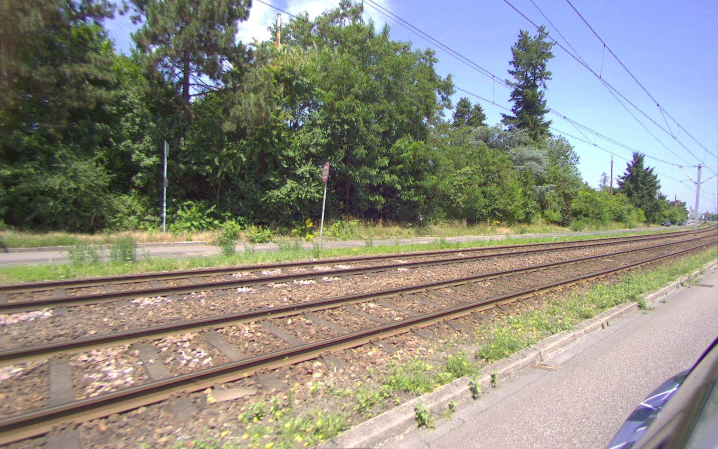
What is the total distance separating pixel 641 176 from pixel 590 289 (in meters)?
89.9

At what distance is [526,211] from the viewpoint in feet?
118

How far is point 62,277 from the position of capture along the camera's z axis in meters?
7.23

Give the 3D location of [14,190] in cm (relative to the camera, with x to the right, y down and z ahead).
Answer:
(-1067, -89, 1164)

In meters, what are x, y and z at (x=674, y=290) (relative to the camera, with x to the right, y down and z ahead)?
(7.21, 1.51, 8.35)

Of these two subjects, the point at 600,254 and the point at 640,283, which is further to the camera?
the point at 600,254

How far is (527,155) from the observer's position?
4005cm

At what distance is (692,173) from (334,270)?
157 feet

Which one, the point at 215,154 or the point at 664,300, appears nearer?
the point at 664,300

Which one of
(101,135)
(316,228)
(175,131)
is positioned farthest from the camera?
(316,228)

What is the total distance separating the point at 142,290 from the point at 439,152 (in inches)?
797

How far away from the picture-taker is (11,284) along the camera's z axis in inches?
263

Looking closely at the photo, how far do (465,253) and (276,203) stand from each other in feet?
28.9

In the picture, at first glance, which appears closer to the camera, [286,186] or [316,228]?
[286,186]

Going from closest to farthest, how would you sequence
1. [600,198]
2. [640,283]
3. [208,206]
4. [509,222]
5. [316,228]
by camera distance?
1. [640,283]
2. [208,206]
3. [316,228]
4. [509,222]
5. [600,198]

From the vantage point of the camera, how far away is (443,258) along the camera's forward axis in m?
11.1

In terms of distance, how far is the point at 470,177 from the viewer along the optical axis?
93.1 feet

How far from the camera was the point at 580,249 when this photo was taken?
57.1 feet

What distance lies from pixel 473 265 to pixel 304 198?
10292mm

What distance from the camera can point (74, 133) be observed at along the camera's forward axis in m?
14.5

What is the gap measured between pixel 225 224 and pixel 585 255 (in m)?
14.8

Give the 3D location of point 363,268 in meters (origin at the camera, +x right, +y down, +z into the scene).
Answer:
(0.22, 1.12, 8.99)

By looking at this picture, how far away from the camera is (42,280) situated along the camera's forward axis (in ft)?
23.3
